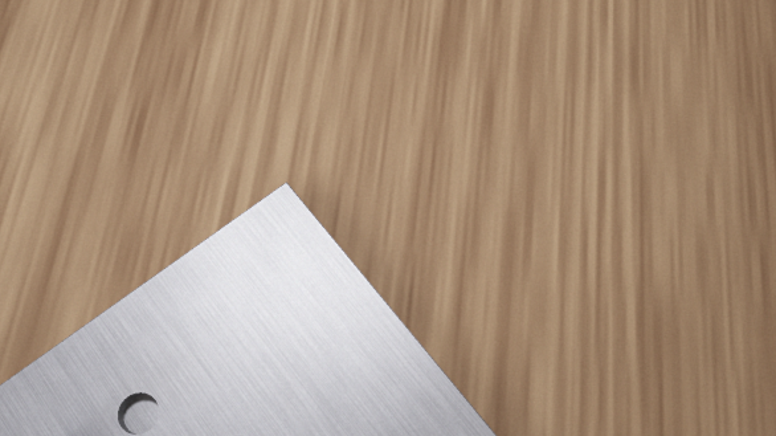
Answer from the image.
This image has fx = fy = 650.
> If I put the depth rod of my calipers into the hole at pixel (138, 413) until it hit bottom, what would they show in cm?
0.6 cm.
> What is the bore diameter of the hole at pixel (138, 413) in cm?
1.3 cm.
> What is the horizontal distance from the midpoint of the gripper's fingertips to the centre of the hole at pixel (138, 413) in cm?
6.1 cm.
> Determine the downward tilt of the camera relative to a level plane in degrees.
69 deg.
